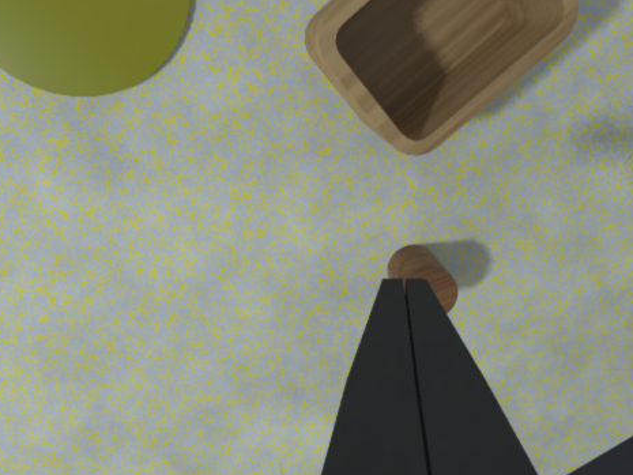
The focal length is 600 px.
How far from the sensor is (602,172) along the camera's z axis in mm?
333

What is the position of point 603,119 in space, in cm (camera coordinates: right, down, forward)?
(15.9, -6.6, 32.3)

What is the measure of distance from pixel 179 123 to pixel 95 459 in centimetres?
20.3

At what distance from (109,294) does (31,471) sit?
4.76 inches

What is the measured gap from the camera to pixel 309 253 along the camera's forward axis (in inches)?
12.98

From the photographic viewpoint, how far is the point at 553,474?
402mm

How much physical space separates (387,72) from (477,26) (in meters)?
0.051

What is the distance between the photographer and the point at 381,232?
0.330 meters

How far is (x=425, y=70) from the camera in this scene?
301mm

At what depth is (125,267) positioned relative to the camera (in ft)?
1.053

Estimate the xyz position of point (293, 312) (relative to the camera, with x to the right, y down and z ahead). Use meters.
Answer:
(-0.013, 0.042, 0.340)

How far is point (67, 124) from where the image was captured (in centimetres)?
29.5

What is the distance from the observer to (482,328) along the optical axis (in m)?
0.358

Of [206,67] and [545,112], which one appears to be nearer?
[206,67]

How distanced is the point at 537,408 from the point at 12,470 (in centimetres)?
31.9

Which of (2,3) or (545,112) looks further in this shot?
(545,112)

